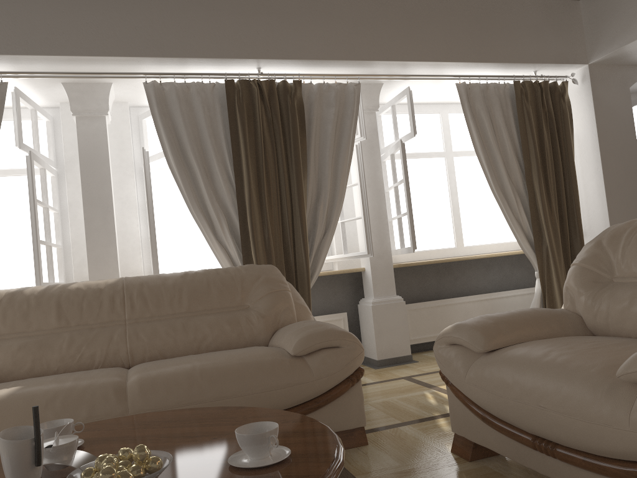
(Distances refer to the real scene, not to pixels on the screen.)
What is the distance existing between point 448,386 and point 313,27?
2.74m

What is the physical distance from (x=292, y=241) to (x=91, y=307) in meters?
1.50

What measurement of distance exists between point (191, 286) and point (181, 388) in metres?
0.79

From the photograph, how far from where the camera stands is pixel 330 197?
4.10 m

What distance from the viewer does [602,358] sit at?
1.65m

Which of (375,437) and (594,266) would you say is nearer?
(594,266)

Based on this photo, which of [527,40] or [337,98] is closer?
[337,98]

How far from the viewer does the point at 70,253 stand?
4.26 meters

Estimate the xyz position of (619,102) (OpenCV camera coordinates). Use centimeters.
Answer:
(257, -117, 471)

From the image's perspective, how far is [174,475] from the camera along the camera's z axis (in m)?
1.27

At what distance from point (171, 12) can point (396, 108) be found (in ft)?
7.66

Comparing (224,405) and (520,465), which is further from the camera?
(224,405)

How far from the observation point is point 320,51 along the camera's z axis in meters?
3.92

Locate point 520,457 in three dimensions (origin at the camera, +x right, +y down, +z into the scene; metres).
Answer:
(0.70, 0.75, 1.91)

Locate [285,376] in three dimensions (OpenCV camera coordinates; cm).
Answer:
(-15, 61, 243)

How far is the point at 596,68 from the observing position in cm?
466

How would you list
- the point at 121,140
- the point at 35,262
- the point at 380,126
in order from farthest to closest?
the point at 380,126 > the point at 121,140 > the point at 35,262

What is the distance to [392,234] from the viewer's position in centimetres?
503

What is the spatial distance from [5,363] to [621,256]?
272 cm

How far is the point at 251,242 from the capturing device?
3.69m

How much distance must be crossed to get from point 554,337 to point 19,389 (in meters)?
2.15

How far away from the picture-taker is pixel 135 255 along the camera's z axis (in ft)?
14.1

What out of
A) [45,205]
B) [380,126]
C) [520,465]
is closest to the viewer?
[520,465]
